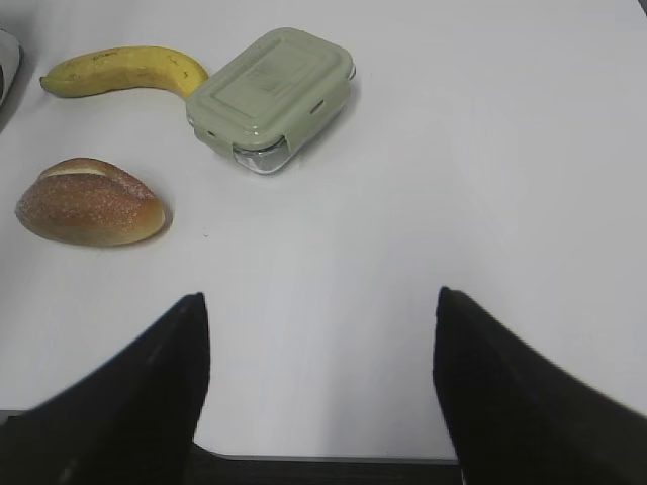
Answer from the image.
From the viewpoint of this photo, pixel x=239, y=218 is 16.4 inches away.
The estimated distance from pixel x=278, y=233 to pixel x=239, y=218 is 1.5 inches.
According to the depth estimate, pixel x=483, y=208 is 15.8 inches from the camera.
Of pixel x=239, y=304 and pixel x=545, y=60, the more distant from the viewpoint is pixel x=545, y=60.
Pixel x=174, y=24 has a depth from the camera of 22.8 inches.
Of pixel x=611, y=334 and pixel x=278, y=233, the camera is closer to pixel x=611, y=334.
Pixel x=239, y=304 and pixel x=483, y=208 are 8.2 inches apart.
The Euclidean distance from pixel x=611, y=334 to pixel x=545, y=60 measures 11.2 inches.
